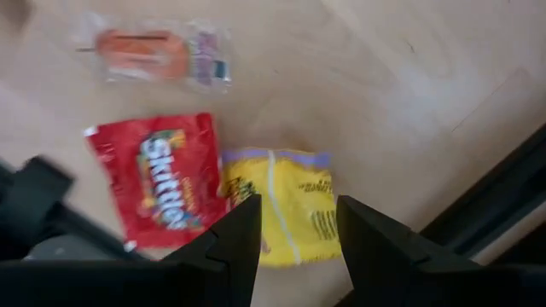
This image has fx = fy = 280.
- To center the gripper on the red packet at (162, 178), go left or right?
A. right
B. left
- B. left
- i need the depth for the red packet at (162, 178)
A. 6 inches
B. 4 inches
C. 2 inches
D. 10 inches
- A. 6 inches
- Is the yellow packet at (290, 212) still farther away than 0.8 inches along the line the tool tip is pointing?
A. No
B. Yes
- B. Yes
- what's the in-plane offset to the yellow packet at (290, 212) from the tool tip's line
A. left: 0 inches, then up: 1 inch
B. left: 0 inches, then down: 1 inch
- B. left: 0 inches, then down: 1 inch
